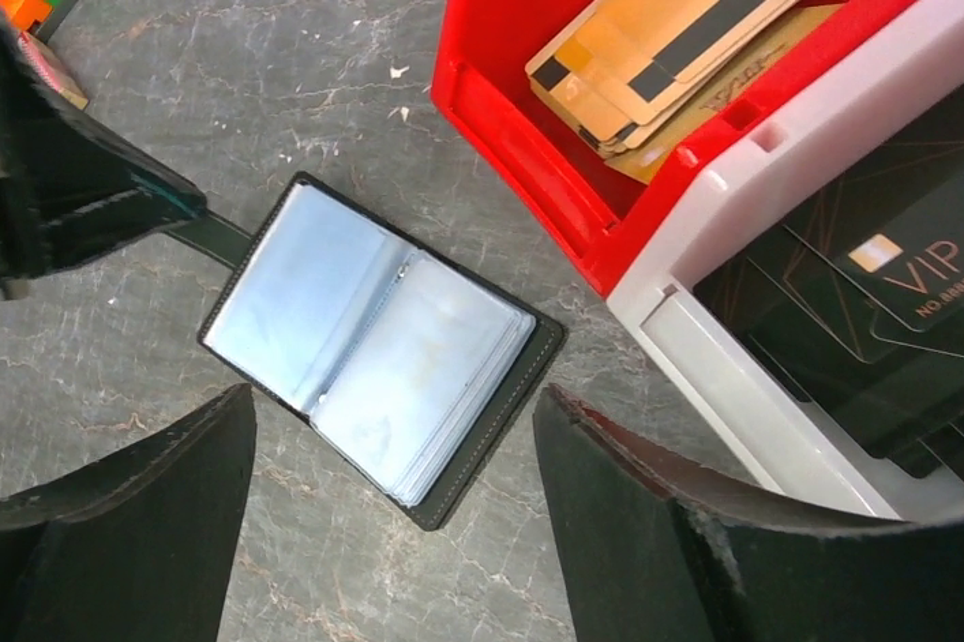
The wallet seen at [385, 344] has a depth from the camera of 26.7 cm.
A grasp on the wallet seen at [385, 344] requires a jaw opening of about 9.9 cm.
